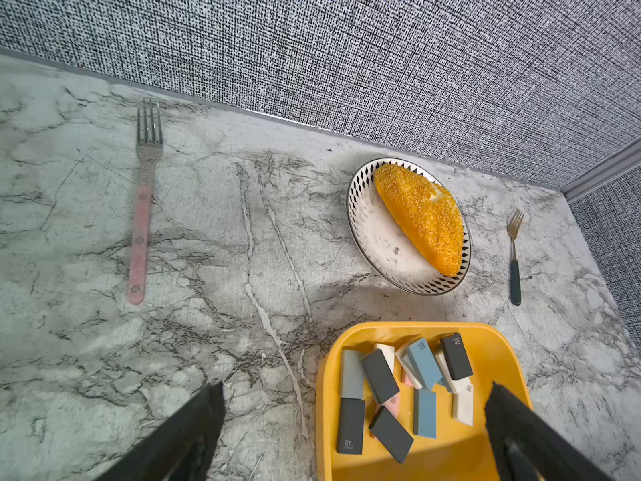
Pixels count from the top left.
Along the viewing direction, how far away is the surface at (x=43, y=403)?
Around 8.6 inches
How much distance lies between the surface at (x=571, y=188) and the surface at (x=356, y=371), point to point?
Around 29.8 inches
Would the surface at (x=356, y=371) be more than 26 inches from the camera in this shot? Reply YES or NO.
NO
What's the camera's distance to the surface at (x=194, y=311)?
Around 10.6 inches
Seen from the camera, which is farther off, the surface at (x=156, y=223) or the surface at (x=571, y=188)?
The surface at (x=571, y=188)
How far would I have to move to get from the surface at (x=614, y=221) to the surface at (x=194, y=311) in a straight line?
Around 33.7 inches
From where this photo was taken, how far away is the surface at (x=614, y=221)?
Around 21.8 inches
